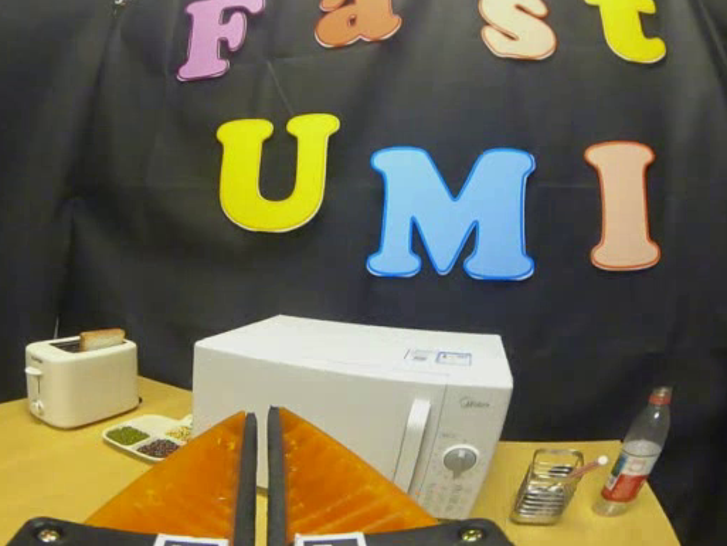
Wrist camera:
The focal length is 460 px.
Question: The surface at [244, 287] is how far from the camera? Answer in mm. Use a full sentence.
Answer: The distance between the lens and the surface at [244, 287] is 1062 mm.

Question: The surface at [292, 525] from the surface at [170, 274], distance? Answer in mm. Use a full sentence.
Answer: The distance of the surface at [292, 525] from the surface at [170, 274] is about 1122 mm.

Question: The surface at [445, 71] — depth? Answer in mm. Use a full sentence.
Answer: The estimated depth of the surface at [445, 71] from the camera is 967 mm.

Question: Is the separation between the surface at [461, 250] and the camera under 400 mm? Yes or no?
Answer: No.

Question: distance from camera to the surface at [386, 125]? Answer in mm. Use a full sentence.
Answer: The surface at [386, 125] has a depth from the camera of 997 mm.

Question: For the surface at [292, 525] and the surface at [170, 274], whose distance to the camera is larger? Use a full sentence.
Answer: Looking at the surface at [292, 525] and the surface at [170, 274], the one further back is the surface at [170, 274].

